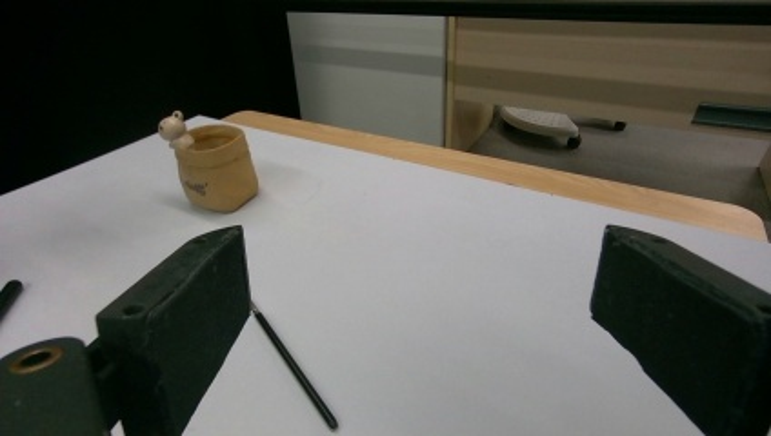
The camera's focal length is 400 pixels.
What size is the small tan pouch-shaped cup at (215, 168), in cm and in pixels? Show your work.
Real size ≈ 10.2 cm
Edge pixels: (203, 126), (227, 211)
Apparent size = sqrt((227 - 203)^2 + (211 - 126)^2) = 88 px
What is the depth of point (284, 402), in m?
0.25
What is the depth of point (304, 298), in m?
0.33
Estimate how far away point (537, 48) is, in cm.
132.1
